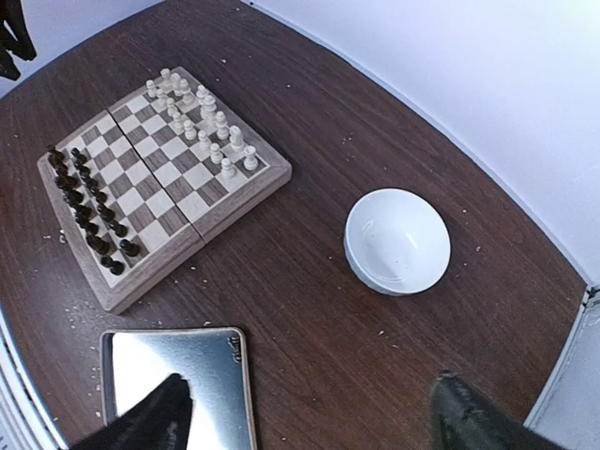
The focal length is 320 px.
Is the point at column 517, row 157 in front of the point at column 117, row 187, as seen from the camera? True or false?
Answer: False.
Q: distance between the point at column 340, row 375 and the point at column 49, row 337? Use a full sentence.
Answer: The direct distance between the point at column 340, row 375 and the point at column 49, row 337 works out to 36.2 cm.
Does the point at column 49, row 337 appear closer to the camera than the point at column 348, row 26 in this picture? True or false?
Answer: True.
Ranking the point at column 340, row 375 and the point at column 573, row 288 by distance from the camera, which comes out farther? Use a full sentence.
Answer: Comparing how far the point at column 340, row 375 and the point at column 573, row 288 are from the camera, the farther is the point at column 573, row 288.
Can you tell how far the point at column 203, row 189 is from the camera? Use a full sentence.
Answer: Measured from the camera, the point at column 203, row 189 is 37.0 cm away.
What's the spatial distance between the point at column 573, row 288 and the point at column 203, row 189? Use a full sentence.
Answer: The vector from the point at column 573, row 288 to the point at column 203, row 189 has a length of 58.2 cm.
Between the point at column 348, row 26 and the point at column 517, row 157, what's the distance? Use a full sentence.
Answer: The straight-line distance between the point at column 348, row 26 and the point at column 517, row 157 is 37.7 cm.
